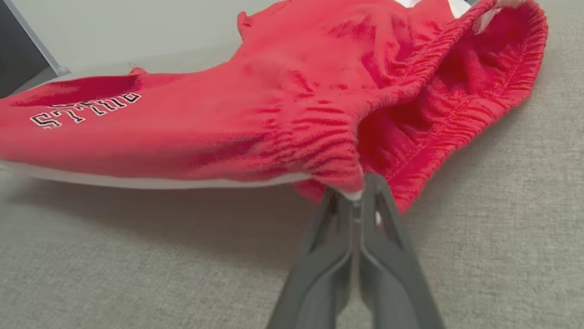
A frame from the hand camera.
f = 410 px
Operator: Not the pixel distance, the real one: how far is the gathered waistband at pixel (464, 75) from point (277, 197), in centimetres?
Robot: 10.7 centimetres
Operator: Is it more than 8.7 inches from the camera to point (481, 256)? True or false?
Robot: False
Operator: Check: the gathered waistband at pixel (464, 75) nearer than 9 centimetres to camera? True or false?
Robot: False
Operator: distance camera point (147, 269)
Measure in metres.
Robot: 0.200 metres
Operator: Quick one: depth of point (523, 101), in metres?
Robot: 0.189 metres
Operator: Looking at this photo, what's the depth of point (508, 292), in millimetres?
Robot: 126 millimetres
